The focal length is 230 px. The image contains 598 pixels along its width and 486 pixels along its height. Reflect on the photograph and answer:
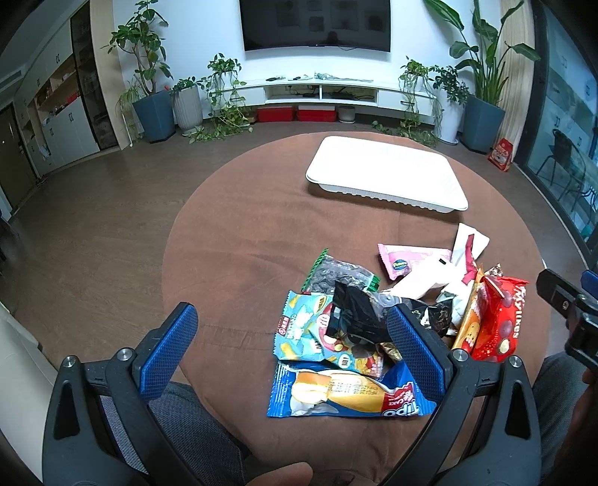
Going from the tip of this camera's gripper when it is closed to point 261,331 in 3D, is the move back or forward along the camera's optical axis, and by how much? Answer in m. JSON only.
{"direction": "forward", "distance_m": 0.113}

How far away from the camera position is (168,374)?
6.8 centimetres

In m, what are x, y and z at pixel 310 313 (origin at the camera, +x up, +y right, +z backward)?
(-0.065, 0.017, -0.199)

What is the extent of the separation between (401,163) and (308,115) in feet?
5.84

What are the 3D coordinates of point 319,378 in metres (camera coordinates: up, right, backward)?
(-0.111, 0.022, -0.161)

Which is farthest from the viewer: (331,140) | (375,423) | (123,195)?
(123,195)

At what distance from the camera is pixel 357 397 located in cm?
14.5

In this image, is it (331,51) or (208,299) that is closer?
(208,299)

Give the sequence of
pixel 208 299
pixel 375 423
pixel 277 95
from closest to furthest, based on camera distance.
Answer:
pixel 375 423 < pixel 208 299 < pixel 277 95

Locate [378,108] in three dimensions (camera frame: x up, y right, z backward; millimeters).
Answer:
(1206, 795, -1755)

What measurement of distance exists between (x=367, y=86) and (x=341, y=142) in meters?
1.59

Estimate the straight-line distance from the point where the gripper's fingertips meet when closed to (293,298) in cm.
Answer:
9.6

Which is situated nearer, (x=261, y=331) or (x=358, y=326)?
(x=358, y=326)

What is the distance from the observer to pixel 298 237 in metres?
0.34

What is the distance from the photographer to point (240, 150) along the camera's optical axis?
164.6 cm

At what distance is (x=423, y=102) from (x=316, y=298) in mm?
2065

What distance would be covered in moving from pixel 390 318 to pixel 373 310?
0.202ft

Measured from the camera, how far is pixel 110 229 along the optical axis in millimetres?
1182

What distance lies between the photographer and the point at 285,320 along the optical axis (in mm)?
203

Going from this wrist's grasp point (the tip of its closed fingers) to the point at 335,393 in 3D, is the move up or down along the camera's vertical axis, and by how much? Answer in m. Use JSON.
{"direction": "down", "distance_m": 0.084}

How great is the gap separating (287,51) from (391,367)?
233.6 cm

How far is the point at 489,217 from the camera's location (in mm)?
346

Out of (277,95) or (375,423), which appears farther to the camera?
(277,95)

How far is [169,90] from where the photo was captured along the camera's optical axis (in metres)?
1.71

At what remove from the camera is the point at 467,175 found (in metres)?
0.44

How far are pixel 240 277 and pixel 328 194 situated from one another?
220 mm

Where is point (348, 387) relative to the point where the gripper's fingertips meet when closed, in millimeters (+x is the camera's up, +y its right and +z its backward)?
(-80, 45, -20)
